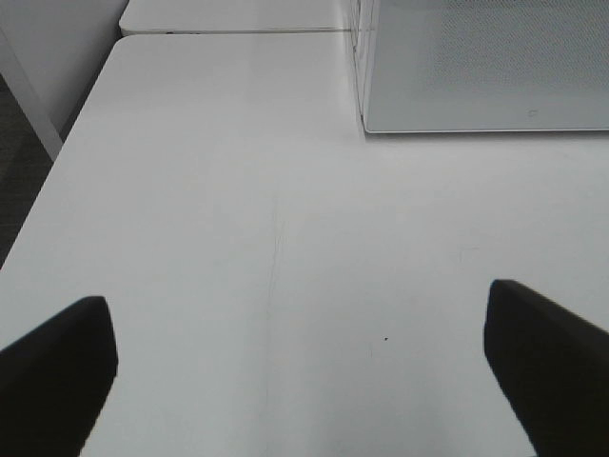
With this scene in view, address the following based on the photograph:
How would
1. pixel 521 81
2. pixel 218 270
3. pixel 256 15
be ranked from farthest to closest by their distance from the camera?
pixel 256 15 → pixel 521 81 → pixel 218 270

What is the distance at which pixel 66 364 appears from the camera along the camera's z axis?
0.323 ft

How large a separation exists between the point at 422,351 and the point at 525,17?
309mm

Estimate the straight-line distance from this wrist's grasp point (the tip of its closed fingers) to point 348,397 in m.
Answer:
0.26

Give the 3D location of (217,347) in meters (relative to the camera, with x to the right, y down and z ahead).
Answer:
(-0.069, 0.113, 0.381)

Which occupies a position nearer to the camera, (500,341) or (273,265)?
(500,341)

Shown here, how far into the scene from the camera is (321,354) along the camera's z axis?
14.78 inches

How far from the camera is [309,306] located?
0.40m

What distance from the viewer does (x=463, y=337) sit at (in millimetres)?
382

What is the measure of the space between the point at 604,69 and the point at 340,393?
40.0cm

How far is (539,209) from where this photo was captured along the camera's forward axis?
0.47 metres

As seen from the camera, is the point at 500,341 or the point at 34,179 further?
the point at 34,179

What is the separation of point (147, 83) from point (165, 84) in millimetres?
25

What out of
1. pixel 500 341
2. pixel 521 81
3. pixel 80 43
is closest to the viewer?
pixel 500 341

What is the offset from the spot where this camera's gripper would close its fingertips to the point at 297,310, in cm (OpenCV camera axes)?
(-0.4, 5.6, 28.0)

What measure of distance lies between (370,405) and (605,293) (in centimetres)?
22.7

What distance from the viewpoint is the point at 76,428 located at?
0.334 feet

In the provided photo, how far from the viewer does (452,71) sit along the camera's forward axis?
1.539ft

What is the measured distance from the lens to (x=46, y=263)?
1.442ft

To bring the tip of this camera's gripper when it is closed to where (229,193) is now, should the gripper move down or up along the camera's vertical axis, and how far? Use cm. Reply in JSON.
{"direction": "up", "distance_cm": 4.6}

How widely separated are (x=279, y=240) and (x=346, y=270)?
7.2 cm

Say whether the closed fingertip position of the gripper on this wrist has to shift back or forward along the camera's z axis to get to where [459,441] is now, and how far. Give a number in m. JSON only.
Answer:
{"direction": "forward", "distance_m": 0.211}

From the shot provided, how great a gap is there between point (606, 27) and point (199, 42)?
1.651ft

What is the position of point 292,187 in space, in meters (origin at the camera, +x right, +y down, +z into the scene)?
(-0.011, -0.022, 0.496)

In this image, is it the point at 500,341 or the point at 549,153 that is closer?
the point at 500,341

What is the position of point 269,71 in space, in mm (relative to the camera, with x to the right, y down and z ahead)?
(-44, -183, 635)

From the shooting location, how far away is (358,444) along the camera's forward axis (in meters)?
0.33
